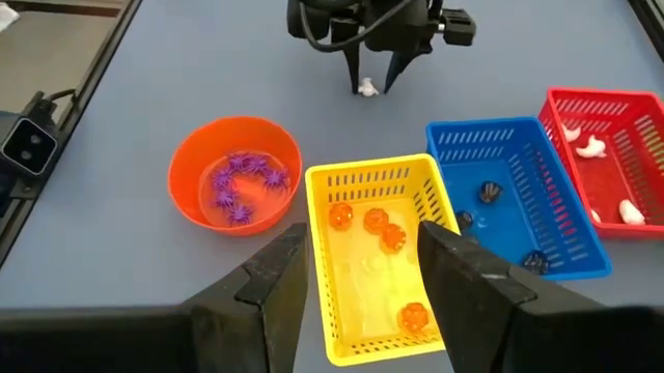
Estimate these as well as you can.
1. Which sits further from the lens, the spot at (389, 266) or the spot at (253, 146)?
The spot at (253, 146)
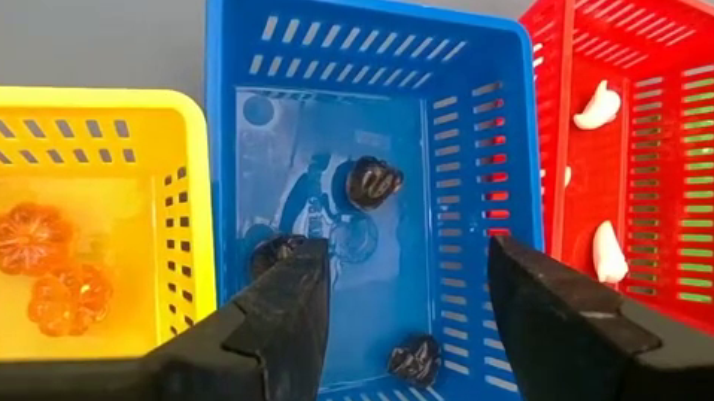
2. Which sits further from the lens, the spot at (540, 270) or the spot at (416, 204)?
The spot at (416, 204)
